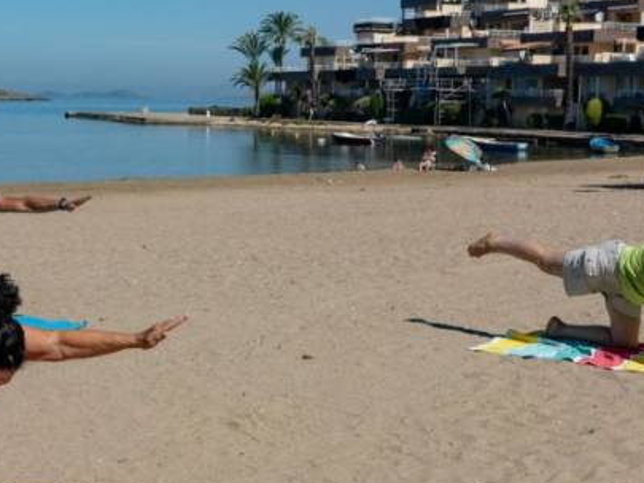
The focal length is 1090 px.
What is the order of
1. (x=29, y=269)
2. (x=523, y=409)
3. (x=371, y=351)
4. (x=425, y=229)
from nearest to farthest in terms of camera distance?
(x=523, y=409), (x=371, y=351), (x=29, y=269), (x=425, y=229)

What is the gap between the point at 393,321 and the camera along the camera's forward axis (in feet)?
31.4

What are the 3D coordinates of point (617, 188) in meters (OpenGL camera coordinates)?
(6.64, 1.22, -25.56)

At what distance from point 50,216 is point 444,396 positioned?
41.1 feet

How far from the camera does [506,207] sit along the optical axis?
19560 mm

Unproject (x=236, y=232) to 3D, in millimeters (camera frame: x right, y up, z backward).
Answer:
(-1242, 125, -15789)

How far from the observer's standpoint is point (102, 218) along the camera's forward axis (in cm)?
1847

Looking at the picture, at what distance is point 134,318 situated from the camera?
9909 millimetres

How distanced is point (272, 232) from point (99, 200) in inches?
383

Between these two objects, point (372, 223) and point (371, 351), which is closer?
point (371, 351)

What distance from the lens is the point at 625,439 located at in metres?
6.35

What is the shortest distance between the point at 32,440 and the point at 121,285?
17.0ft

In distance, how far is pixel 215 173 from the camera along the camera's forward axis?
4398 centimetres

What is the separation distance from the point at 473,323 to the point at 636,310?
1600 millimetres

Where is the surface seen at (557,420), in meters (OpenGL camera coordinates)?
(1.39, -1.06, -6.73)

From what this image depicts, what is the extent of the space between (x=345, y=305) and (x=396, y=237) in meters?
4.85

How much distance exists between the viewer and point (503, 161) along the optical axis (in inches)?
2049

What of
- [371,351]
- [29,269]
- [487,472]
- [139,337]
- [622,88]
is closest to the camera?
[139,337]

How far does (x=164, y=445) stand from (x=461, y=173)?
32850mm

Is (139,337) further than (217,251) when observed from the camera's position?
No

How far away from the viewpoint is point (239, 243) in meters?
14.5

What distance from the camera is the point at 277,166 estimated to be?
48.8 m

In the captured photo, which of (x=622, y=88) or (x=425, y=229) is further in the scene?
(x=622, y=88)
